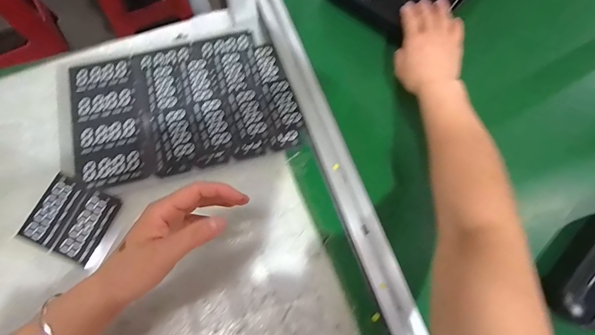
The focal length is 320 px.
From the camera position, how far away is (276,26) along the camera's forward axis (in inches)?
21.19

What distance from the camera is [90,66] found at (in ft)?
1.580

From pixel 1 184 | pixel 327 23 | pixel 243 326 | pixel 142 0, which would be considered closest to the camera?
pixel 243 326

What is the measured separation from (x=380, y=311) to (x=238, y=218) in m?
0.211

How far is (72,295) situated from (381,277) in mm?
330

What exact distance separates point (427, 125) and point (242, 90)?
26.5 cm

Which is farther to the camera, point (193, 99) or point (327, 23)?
point (327, 23)

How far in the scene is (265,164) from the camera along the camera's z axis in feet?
1.447

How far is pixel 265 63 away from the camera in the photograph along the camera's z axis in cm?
50.0

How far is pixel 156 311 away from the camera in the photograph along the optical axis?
1.227ft

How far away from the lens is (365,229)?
431 mm

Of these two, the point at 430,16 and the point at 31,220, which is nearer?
the point at 31,220

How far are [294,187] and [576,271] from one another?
0.355m

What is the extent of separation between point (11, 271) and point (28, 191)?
10.0 cm

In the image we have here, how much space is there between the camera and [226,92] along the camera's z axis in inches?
18.77

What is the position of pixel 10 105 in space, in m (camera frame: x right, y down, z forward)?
(-0.418, -0.090, 0.457)

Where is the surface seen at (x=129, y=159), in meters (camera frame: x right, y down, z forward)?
(-0.230, -0.011, 0.430)

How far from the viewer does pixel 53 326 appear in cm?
25.3

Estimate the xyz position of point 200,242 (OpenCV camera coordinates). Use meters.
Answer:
(-0.080, 0.062, 0.259)

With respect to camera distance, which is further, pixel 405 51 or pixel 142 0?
pixel 142 0

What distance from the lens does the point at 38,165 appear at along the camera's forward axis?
0.422m

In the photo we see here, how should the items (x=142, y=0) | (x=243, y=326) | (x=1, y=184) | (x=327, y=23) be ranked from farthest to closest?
(x=142, y=0), (x=327, y=23), (x=1, y=184), (x=243, y=326)

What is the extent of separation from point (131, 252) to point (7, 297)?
0.257 m
